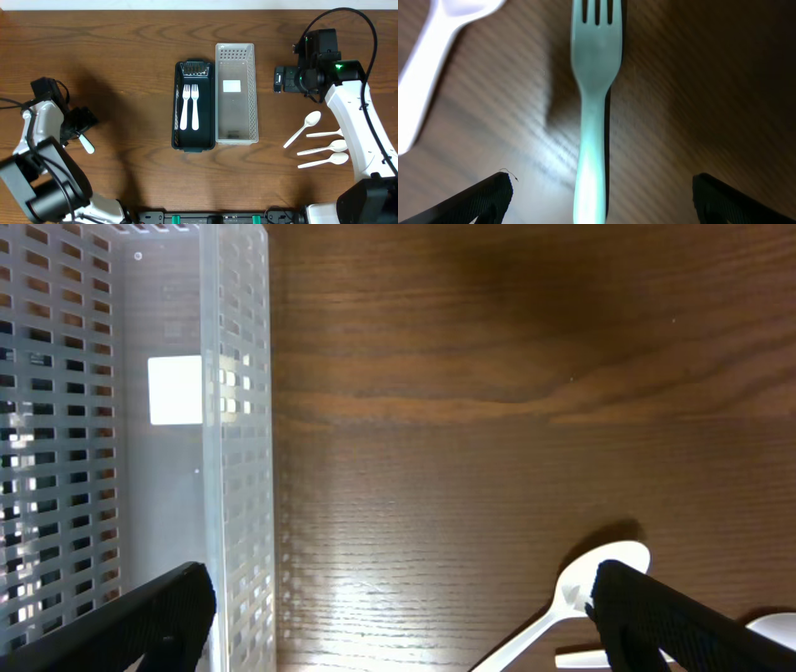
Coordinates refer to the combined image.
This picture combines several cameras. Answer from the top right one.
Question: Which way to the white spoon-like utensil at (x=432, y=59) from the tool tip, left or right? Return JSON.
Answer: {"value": "left"}

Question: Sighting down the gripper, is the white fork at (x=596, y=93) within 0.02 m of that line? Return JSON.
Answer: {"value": false}

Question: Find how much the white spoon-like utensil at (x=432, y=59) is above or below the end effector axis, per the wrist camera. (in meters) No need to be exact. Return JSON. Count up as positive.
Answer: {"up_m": 0.05}

